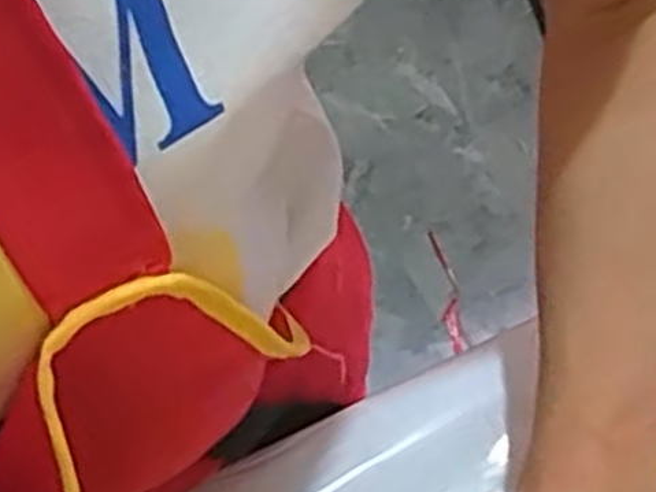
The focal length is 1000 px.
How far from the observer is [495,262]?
1414mm

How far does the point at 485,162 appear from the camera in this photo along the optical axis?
1.476 m

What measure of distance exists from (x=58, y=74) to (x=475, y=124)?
1381 millimetres

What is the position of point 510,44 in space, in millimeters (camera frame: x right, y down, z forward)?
(286, -312, 1548)

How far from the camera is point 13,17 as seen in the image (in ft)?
0.477

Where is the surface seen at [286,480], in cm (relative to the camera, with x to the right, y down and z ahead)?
(-1.6, 9.6, 40.9)

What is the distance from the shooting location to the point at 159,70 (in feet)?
0.570

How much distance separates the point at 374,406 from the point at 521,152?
1107 mm

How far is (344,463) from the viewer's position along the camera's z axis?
408 mm

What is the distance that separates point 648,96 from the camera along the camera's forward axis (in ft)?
0.996

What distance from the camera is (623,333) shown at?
1.048 ft

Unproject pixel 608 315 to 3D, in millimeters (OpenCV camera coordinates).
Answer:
(90, 23, 315)

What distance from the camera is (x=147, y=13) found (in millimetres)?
170

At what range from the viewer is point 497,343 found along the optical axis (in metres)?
0.429
